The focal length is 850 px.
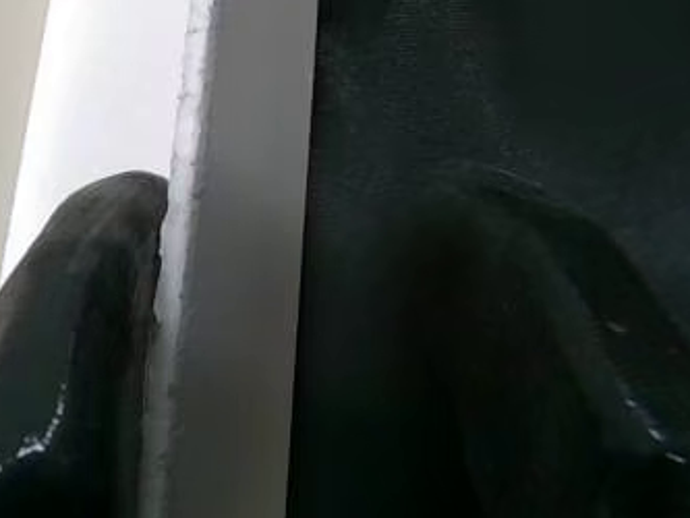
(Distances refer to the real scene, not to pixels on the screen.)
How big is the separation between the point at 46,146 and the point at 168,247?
81 mm

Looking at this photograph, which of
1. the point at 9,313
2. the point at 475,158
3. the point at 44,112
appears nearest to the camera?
the point at 9,313

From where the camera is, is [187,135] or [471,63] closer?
[187,135]

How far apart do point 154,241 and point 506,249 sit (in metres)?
0.032

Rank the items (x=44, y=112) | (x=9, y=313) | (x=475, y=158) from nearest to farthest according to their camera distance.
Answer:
(x=9, y=313) → (x=475, y=158) → (x=44, y=112)

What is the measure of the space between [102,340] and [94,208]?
1.9cm

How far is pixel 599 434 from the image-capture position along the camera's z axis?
65mm

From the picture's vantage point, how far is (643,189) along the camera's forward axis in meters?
0.109

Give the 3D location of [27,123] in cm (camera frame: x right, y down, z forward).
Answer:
(-6.2, -2.6, 15.8)

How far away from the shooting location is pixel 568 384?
69mm

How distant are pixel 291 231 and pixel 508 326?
0.137 feet

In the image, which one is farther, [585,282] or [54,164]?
[54,164]

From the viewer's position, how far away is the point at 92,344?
66 mm

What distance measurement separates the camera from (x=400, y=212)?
0.375 ft

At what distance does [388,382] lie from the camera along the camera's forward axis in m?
0.109

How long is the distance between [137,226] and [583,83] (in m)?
0.067

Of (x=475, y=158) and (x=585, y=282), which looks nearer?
(x=585, y=282)

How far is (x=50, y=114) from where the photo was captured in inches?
6.13

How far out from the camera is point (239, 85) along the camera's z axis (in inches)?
3.77

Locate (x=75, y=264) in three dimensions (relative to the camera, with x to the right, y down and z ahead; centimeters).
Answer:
(-2.3, 0.0, 7.1)

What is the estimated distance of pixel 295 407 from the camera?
111 millimetres

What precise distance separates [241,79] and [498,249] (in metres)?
0.037

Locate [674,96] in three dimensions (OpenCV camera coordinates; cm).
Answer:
(4.1, -2.1, 11.2)
